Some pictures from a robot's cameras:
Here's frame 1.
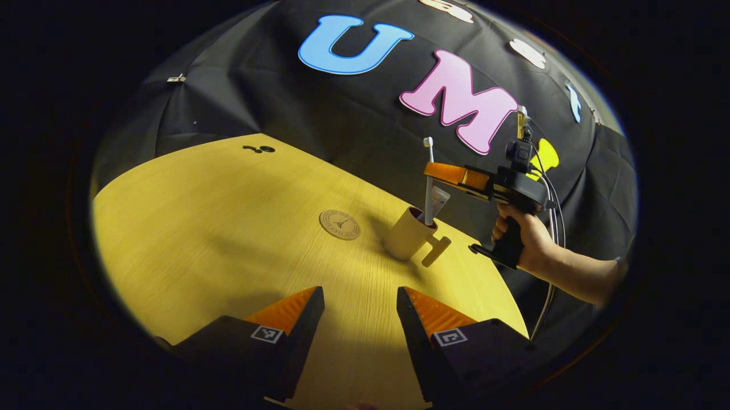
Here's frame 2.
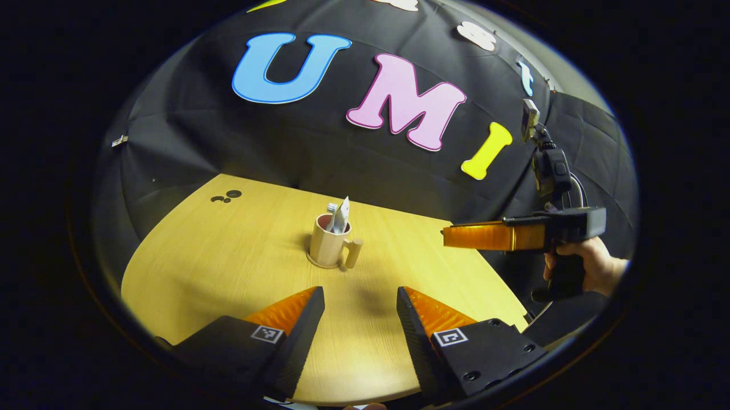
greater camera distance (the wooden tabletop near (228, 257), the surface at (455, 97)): The surface at (455, 97).
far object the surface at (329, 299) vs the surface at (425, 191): The surface at (425, 191).
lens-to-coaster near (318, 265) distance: 37.7 cm.
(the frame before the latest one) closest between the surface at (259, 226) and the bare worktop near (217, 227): The bare worktop near (217, 227).
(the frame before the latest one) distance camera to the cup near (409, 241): 34.0 cm.
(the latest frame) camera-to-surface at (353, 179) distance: 65.6 cm.
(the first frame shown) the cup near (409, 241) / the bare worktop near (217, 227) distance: 33.4 cm.
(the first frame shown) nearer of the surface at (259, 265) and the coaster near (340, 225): The surface at (259, 265).
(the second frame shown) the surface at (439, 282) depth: 44.7 cm.
